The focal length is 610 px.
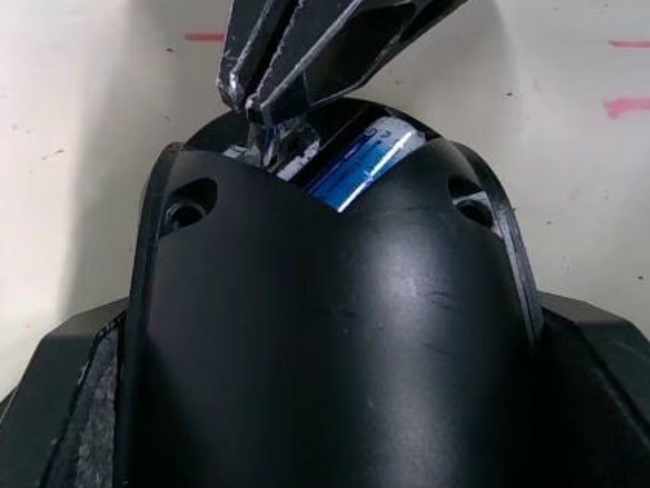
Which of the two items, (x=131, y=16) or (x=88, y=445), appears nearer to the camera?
(x=88, y=445)

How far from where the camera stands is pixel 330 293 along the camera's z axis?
0.080m

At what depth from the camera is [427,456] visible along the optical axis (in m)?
0.072

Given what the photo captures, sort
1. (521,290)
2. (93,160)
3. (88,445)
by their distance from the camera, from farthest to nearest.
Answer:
1. (93,160)
2. (521,290)
3. (88,445)

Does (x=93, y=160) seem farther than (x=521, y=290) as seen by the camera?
Yes

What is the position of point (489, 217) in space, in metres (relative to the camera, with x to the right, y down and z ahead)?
(0.025, -0.004, 0.094)

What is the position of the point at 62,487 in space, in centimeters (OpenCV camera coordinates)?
(-2.5, 2.4, 5.6)

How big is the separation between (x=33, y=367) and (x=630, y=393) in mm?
66

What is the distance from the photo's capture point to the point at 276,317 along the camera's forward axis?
3.07 inches

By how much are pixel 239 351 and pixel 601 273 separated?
0.272 feet

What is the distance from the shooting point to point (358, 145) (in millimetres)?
93

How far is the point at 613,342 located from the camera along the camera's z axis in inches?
2.98

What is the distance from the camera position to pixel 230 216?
3.33 inches

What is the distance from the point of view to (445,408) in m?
0.076

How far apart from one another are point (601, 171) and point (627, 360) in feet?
0.256

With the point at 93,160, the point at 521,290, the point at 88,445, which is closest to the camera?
the point at 88,445

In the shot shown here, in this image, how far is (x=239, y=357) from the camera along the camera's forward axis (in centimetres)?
7.5

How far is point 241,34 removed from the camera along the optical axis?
9.0cm

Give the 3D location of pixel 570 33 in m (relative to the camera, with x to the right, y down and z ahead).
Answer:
(0.063, -0.054, 0.161)

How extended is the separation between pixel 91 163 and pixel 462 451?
0.093m

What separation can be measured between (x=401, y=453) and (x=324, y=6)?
0.195 ft

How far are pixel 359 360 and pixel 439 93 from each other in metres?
0.088

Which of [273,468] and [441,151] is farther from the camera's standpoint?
[441,151]
